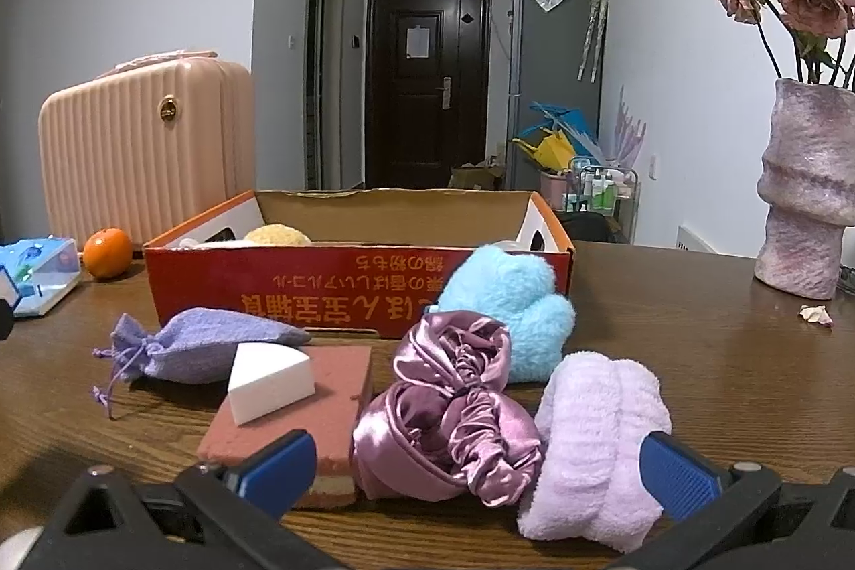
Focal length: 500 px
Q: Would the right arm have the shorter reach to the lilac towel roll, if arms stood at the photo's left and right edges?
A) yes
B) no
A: A) yes
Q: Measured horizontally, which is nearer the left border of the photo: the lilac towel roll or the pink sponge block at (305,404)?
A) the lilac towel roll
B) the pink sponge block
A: B) the pink sponge block
